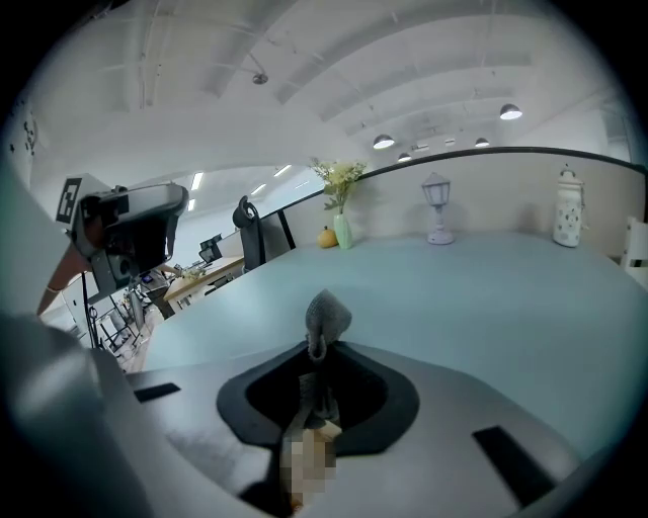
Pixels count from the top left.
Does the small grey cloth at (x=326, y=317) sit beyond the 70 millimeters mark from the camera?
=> yes
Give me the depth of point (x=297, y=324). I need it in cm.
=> ~23.8 centimeters
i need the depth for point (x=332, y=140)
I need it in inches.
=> ~138.2 inches
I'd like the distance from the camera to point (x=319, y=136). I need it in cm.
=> ~321.9 centimeters
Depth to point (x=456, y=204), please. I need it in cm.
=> ~37.2 centimeters
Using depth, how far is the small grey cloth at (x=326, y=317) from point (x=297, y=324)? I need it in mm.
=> ~156 millimeters
